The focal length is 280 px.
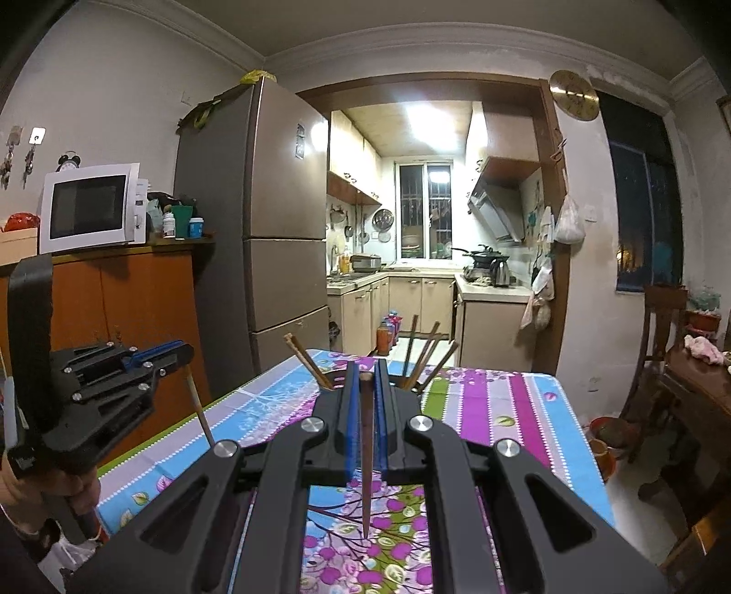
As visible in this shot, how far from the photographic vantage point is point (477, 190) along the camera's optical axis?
7.517 ft

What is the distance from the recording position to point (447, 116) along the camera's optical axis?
2.14 metres

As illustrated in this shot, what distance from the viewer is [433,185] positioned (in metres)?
3.45

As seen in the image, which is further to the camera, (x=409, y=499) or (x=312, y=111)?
(x=312, y=111)

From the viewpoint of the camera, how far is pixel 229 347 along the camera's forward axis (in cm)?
107.3

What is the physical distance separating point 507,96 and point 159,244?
6.614 ft

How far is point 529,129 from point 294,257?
5.511 ft

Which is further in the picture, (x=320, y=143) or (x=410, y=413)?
(x=320, y=143)

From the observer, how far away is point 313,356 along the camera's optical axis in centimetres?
84.9

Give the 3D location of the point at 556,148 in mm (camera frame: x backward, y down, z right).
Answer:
(-1107, -848, 1043)

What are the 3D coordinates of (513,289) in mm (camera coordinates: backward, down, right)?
(-1837, -96, 1056)

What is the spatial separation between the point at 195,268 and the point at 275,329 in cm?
47.4

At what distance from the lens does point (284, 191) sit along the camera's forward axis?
1081mm

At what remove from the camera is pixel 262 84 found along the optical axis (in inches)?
32.14

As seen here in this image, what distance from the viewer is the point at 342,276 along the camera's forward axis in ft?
8.80

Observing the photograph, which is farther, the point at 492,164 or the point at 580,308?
the point at 492,164

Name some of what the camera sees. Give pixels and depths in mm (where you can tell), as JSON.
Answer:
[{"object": "dining table", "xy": [699, 379]}, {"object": "microwave", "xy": [89, 206]}, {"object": "orange cabinet", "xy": [133, 311], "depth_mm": 695}]

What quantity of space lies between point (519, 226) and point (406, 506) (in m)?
2.33
